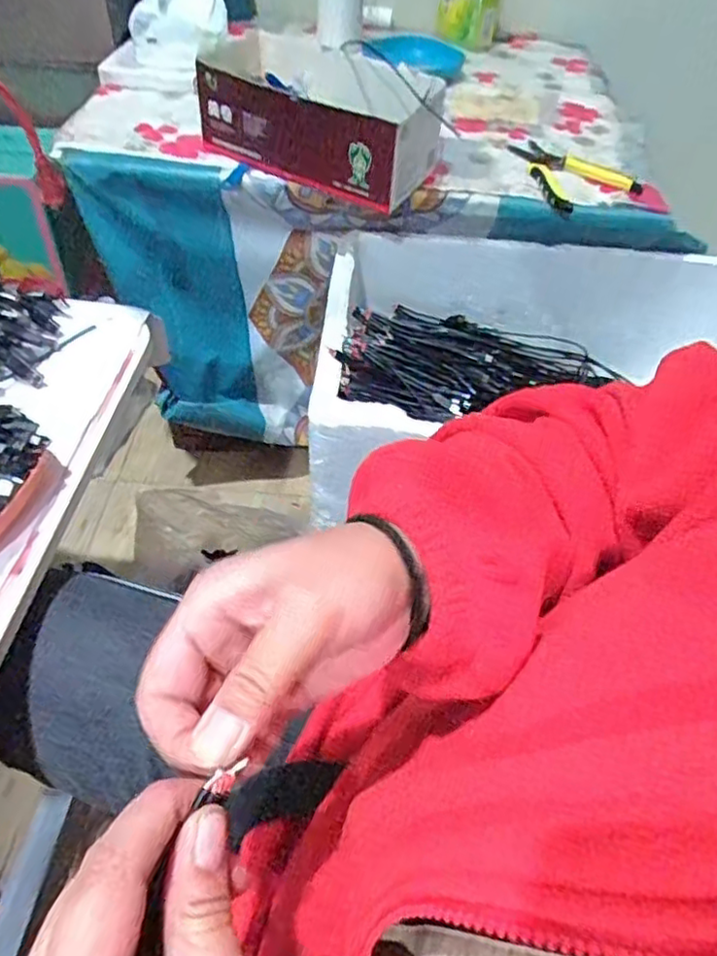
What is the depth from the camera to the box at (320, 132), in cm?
72.3
